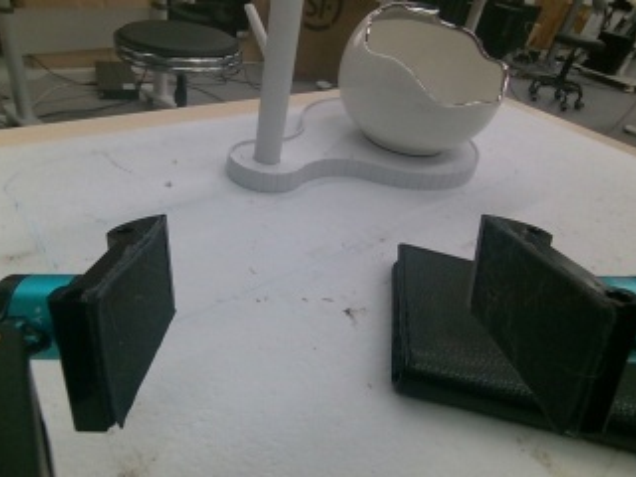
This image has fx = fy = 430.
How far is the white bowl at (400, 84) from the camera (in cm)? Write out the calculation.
Real size ≈ 12.2 cm
Edge pixels: (359, 27), (471, 134)
Apparent size = √((471 - 359)² + (134 - 27)²) = 155 px
Distance from the camera = focal length · real size / apparent size = 430 · 12.2 / 155 = 33.8 cm
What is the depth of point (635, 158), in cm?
49.6
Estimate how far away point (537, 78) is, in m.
2.976
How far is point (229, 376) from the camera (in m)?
0.186
